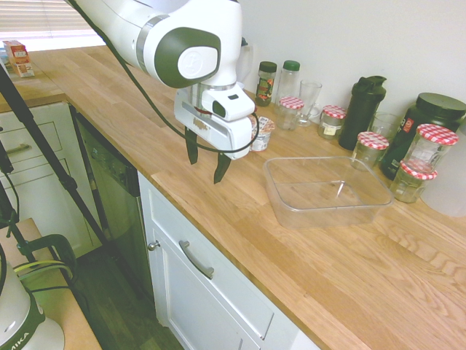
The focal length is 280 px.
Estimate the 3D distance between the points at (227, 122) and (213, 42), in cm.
13.1
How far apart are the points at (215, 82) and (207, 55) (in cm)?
7.3
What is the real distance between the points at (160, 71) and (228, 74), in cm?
13.4
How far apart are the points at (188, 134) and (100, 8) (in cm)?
28.5
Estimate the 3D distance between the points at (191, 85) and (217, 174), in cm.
22.0
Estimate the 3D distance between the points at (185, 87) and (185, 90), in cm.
15.3
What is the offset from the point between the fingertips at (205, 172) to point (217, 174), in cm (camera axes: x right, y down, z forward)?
2.9, 0.5, -4.9
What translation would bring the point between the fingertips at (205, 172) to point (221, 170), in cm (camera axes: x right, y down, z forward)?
3.9, -0.3, -5.5
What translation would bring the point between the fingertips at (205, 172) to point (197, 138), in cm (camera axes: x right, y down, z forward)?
-1.6, -7.6, -1.8
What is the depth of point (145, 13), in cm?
41.6
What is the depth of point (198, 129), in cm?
57.8
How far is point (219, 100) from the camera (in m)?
0.484
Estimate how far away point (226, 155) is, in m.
0.559
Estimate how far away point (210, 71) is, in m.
0.428
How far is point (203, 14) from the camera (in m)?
0.405
